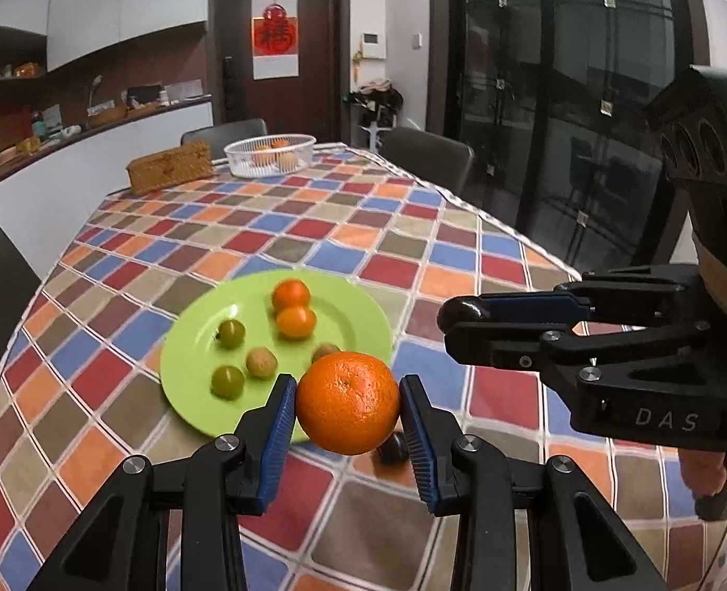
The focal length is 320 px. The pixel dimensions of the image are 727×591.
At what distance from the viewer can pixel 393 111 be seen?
1946 mm

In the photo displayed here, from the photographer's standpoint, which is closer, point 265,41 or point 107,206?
point 107,206

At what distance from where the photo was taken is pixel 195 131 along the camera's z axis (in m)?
1.037

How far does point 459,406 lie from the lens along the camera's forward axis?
253mm

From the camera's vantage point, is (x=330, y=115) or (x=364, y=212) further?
(x=330, y=115)

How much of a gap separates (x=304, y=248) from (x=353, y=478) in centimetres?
33.2

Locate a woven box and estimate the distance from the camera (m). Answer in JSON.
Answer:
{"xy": [171, 173], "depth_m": 0.743}

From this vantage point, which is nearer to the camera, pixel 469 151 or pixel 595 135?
pixel 469 151

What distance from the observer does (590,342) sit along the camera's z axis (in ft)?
0.291

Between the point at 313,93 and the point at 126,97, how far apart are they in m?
1.355

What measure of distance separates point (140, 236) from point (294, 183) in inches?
14.59

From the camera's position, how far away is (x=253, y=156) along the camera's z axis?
715 millimetres

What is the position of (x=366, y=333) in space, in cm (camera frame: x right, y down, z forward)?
(0.3, 3.5, 30.1)

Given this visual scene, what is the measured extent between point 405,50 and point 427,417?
2.325m

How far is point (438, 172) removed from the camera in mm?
723

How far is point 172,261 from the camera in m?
0.431

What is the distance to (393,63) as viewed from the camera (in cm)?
186.5

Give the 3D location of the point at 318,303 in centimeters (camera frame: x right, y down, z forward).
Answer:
(-4.8, 0.9, 34.4)
